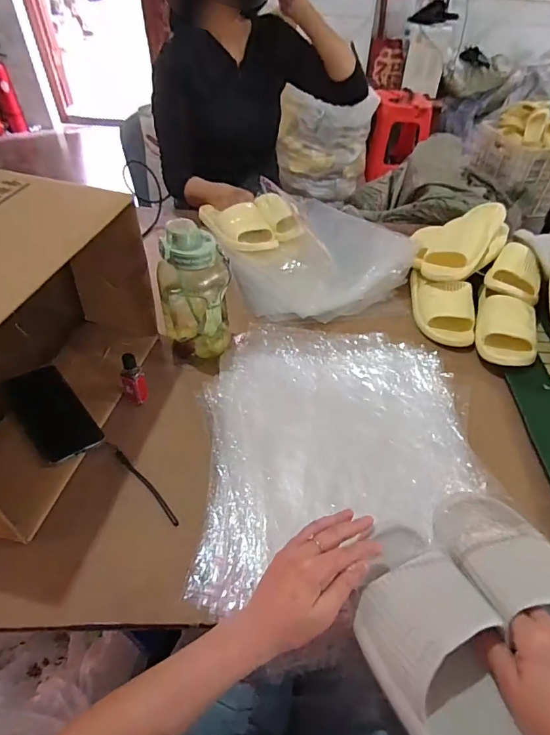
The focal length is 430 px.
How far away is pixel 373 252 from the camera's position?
3.027 ft

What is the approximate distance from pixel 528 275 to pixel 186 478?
736mm

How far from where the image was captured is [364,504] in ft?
1.715

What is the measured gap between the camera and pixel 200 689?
0.339 metres

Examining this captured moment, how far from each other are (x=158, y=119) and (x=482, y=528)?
1.152 metres

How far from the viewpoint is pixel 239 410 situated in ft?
2.015

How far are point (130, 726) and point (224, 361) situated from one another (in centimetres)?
48.3

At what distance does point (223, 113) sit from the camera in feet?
3.701

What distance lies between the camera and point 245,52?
3.551 ft

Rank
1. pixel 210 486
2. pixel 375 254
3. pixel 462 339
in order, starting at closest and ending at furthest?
pixel 210 486
pixel 462 339
pixel 375 254

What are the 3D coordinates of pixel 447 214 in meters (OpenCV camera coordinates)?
(0.441, -0.383, 1.109)

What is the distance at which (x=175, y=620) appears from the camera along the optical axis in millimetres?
447

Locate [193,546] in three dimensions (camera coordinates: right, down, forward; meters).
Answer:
(-0.098, 0.218, 0.503)

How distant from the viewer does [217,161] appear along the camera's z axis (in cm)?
117.6

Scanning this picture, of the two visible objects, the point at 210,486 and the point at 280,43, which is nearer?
the point at 210,486

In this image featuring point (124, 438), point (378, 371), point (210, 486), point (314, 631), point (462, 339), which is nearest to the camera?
point (314, 631)

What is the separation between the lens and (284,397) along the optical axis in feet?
2.110

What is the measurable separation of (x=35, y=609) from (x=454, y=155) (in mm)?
1482

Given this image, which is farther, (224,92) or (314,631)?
(224,92)

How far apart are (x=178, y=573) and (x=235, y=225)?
2.426 ft

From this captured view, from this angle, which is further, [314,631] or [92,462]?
[92,462]

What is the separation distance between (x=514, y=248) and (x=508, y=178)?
1.992 m

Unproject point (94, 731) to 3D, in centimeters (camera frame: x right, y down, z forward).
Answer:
(-14.6, 29.3, 32.4)
